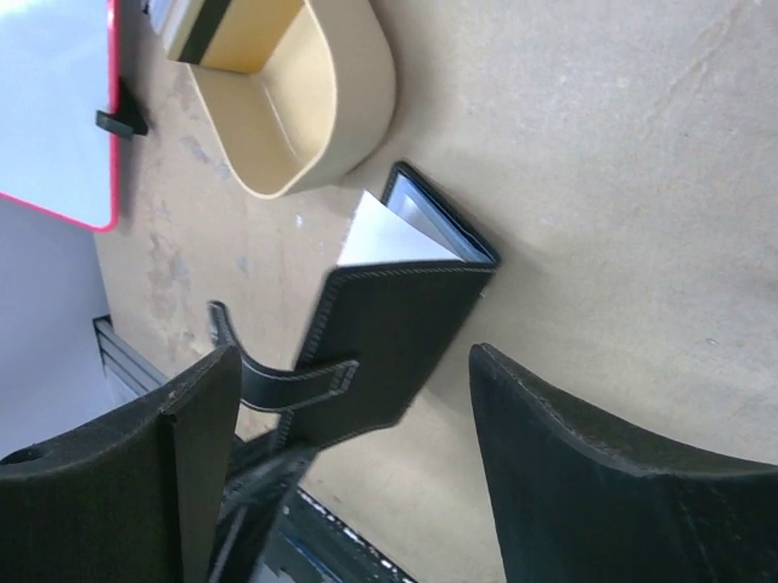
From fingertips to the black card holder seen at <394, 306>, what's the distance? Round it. Measured at the fingertips, my distance to the black card holder seen at <394, 306> is 5 centimeters.
